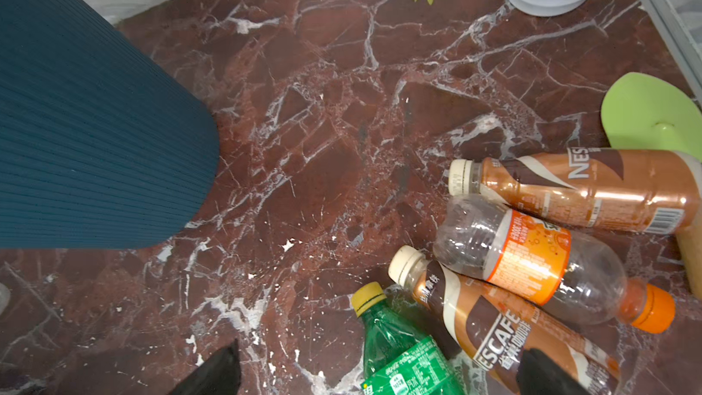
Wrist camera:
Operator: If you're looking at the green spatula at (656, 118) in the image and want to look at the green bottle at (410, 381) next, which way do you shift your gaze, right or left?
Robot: Left.
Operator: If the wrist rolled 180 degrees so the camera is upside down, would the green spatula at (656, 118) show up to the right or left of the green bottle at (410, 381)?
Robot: Left.
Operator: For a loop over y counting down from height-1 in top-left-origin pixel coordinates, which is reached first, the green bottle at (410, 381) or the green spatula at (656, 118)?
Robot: The green bottle.
